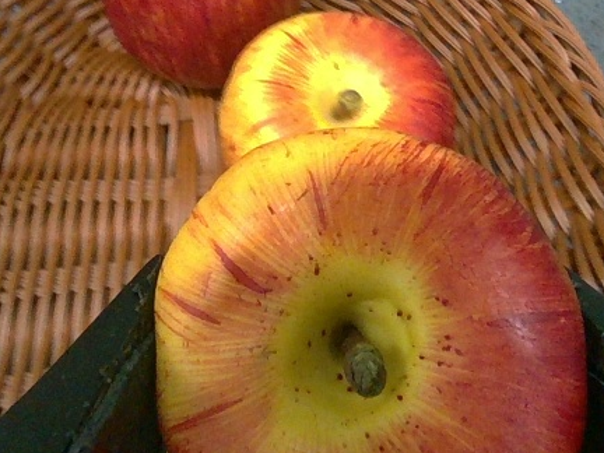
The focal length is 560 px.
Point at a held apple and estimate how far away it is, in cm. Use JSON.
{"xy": [372, 311], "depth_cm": 7.6}
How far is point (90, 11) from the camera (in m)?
0.228
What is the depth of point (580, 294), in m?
0.088
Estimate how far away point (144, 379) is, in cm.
7.3
